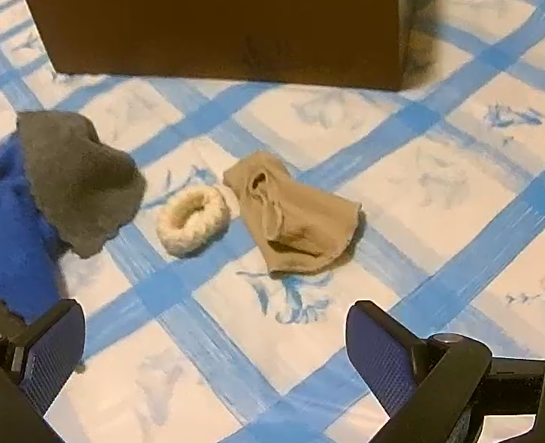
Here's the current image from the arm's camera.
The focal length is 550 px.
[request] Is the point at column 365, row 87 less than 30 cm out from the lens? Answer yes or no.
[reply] No.
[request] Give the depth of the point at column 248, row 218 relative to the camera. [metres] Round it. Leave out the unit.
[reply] 0.35
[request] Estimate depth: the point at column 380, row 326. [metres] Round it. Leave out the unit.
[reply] 0.12
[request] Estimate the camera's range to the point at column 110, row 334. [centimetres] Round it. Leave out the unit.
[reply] 32
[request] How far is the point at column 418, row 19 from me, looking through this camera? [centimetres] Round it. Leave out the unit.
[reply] 49
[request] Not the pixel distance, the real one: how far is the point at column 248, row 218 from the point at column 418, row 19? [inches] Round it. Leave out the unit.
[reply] 11
